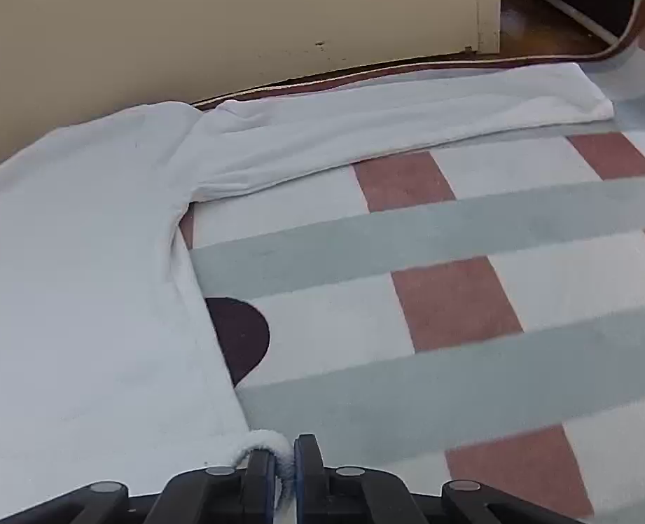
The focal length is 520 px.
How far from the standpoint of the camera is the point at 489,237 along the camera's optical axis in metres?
0.348

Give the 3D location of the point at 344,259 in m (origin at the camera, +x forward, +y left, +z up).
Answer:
(0.347, -0.015, 0.002)

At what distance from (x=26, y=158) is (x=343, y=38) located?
0.373m

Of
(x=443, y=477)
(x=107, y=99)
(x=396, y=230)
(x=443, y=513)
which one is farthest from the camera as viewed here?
(x=107, y=99)

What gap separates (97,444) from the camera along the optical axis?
0.856 ft

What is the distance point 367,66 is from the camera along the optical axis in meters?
0.564

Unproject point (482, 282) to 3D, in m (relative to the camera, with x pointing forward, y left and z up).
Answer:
(0.321, -0.103, -0.011)

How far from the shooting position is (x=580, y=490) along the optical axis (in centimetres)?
21.8

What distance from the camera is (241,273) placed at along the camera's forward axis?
35.0 cm

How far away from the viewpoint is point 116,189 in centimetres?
43.3

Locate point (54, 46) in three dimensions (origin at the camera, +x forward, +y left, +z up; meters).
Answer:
(0.466, 0.277, 0.241)

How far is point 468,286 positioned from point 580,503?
0.151 meters

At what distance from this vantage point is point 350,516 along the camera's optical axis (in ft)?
0.279

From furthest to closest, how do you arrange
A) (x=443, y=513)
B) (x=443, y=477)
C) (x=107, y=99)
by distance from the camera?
(x=107, y=99), (x=443, y=477), (x=443, y=513)

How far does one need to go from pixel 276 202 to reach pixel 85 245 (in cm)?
15.9

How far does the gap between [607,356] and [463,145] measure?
0.226 metres

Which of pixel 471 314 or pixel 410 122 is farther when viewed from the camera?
pixel 410 122

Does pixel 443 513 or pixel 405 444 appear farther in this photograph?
pixel 405 444

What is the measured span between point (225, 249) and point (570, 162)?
296 millimetres

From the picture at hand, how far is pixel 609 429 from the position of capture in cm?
23.9

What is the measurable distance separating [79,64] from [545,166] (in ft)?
1.554

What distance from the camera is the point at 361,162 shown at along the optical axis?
426 millimetres

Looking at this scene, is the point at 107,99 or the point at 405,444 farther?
the point at 107,99
